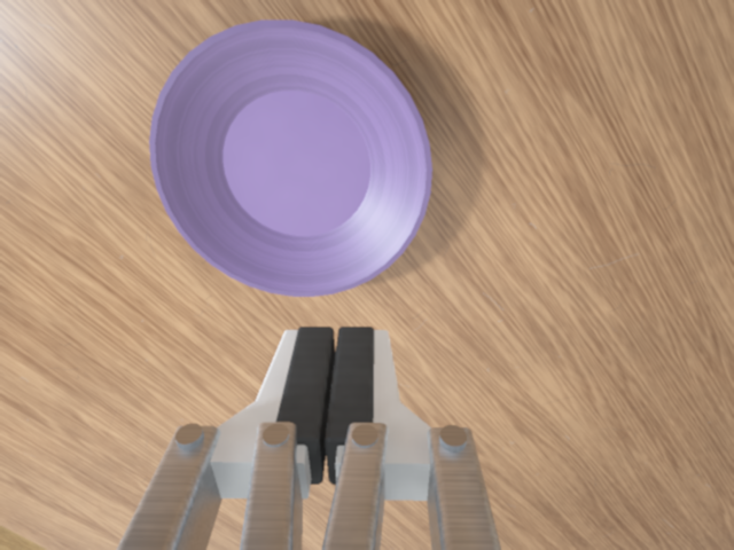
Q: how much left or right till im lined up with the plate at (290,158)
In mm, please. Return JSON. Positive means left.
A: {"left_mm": 39}
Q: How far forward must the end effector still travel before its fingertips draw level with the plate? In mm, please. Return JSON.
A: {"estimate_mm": 168}
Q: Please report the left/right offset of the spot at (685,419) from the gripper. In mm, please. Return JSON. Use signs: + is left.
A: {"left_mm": -250}
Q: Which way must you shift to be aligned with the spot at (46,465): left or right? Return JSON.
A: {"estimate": "left"}
